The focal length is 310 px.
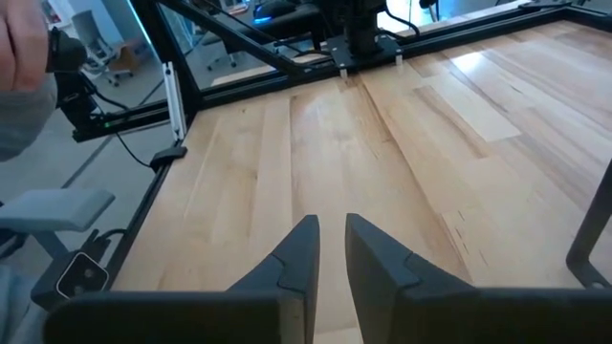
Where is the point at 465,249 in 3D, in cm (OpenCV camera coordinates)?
(13.4, 6.3, 25.6)

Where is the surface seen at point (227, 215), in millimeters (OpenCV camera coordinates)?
(-89, 48, 362)

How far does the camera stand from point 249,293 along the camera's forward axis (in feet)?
0.118

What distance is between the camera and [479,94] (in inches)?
17.25

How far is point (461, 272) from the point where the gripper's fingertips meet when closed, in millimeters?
184

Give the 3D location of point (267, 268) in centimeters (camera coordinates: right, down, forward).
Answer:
(-0.8, 2.0, 6.6)

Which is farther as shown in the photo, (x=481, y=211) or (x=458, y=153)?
(x=458, y=153)

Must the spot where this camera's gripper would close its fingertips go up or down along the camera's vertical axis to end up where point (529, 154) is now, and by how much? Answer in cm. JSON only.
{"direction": "up", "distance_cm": 4.0}

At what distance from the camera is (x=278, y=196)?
0.368 metres

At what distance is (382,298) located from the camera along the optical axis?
0.228 ft

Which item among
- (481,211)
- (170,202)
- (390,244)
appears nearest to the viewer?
(390,244)

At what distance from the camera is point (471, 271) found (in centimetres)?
24.0

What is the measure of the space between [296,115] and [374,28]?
23.2cm

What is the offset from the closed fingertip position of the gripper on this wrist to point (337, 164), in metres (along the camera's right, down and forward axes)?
(0.031, -0.031, 0.278)

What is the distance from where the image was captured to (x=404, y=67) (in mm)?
570

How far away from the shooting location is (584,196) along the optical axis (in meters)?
0.268

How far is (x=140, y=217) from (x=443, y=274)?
411 mm

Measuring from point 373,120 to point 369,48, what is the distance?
0.221m

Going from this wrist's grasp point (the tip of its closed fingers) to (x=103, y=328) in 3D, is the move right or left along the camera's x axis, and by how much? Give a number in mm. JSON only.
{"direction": "left", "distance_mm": 34}

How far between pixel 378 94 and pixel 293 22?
50.5cm

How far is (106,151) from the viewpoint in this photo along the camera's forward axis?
8.726 ft

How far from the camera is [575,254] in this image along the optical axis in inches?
8.65

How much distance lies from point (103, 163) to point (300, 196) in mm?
2644

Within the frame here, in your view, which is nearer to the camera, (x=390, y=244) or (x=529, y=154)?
(x=390, y=244)

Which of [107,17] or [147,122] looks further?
[107,17]

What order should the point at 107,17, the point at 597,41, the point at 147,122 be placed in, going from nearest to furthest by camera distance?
the point at 597,41
the point at 147,122
the point at 107,17

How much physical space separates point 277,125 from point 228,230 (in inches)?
8.78
